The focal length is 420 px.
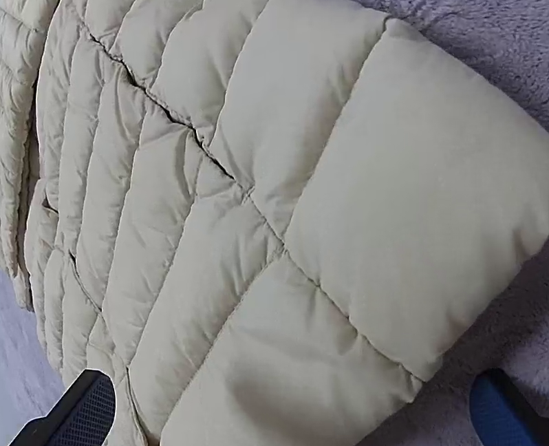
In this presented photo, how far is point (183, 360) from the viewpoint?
14.3 centimetres

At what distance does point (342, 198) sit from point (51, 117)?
0.211 m

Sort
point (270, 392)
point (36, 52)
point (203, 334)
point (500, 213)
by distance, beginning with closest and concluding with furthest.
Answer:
point (500, 213), point (270, 392), point (203, 334), point (36, 52)

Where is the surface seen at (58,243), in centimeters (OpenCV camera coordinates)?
(-15.3, 1.3, 27.2)

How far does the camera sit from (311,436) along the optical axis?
0.103 metres

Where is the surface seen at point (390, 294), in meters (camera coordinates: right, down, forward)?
(0.023, 0.014, 0.079)

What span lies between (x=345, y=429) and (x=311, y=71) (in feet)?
0.285

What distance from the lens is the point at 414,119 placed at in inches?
2.82

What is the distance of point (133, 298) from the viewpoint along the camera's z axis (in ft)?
0.600

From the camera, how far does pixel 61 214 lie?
245 mm

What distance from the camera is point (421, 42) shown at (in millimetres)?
75

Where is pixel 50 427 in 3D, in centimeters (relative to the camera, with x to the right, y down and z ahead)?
(-5.1, 4.5, 7.7)

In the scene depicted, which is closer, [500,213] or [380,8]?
[500,213]

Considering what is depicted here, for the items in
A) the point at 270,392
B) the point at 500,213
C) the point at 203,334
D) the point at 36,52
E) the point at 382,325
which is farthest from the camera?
the point at 36,52

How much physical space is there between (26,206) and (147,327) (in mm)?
251

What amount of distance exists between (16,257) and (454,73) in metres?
0.422

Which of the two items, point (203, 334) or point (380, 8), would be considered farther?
point (203, 334)

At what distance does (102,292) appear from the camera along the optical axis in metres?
0.217

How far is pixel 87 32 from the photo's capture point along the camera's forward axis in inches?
7.17

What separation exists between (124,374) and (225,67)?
0.552ft

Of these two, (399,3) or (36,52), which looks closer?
(399,3)

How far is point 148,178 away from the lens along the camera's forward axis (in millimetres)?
156

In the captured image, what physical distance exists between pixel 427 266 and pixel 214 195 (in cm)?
7.6
